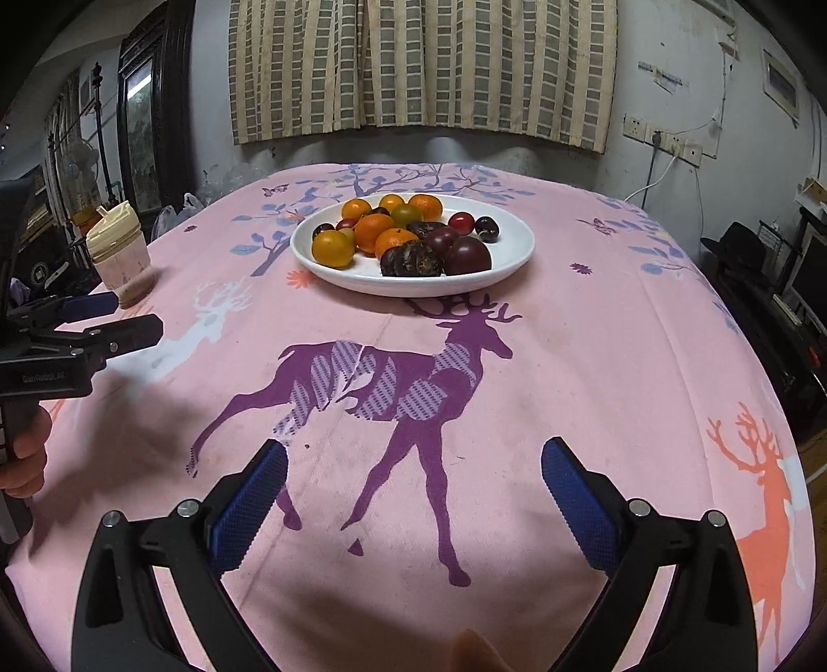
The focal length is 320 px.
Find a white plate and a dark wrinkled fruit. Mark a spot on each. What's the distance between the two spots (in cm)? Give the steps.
White plate: at (512, 248), depth ≈ 31.3 cm
Dark wrinkled fruit: at (414, 260), depth ≈ 23.4 cm
Difference across the image ≈ 11.0 cm
Depth difference = 31.3 − 23.4 = 7.9 cm
Distance = √(difference across the image² + depth difference²) = √(11.0² + 7.9²) = 13.5 cm
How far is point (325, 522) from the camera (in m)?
0.135
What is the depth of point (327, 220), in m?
0.360
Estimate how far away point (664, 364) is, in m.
0.201
